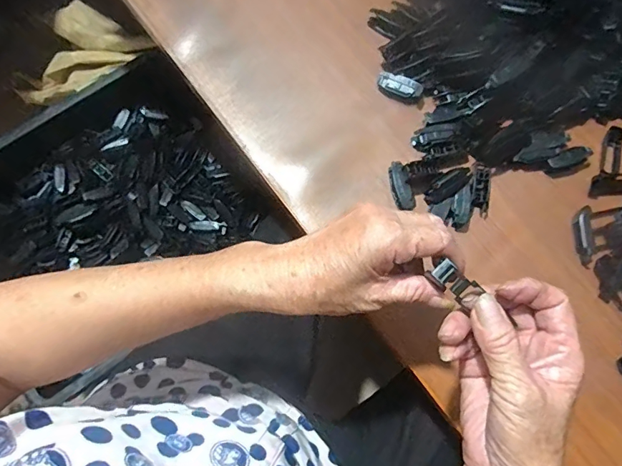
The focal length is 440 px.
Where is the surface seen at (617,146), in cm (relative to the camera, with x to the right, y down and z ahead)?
(32.1, -9.1, 43.2)

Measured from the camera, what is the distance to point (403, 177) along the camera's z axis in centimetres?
41.1

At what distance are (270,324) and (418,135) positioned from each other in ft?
0.941

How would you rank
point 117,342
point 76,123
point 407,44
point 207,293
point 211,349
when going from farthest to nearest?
point 76,123 > point 211,349 > point 407,44 > point 117,342 > point 207,293

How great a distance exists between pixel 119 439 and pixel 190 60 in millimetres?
356

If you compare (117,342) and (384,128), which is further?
(384,128)

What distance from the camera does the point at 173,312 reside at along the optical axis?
0.290 meters

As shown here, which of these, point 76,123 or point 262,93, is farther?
point 76,123

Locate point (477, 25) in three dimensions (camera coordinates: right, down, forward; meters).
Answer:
(0.167, -0.209, 0.426)

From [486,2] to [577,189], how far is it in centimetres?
21.2

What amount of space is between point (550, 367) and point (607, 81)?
331 mm

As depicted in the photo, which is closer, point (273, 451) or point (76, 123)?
point (273, 451)

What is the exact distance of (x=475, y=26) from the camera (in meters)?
0.426

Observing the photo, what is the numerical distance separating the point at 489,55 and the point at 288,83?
0.671 ft

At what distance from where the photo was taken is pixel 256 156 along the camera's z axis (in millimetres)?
439

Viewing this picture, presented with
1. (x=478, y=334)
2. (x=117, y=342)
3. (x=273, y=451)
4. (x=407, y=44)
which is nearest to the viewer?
(x=478, y=334)

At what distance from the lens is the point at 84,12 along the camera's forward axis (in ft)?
3.262

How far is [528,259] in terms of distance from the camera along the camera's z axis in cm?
40.9

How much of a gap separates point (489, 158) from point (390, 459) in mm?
346

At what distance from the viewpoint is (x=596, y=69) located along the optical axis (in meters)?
0.425

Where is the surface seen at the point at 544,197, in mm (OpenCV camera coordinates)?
(239, -36, 429)

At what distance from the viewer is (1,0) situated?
0.851m

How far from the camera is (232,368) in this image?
1.778ft
